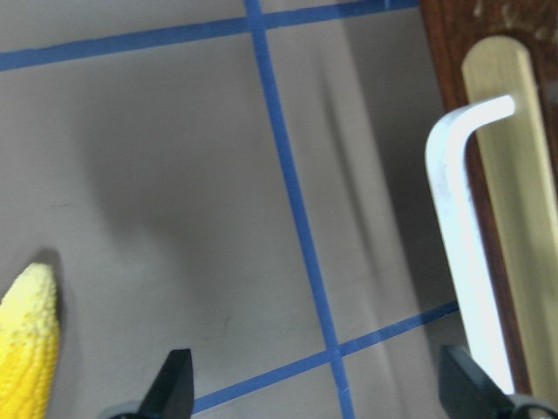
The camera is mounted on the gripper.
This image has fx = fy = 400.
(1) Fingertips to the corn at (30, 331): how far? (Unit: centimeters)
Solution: 15.4 cm
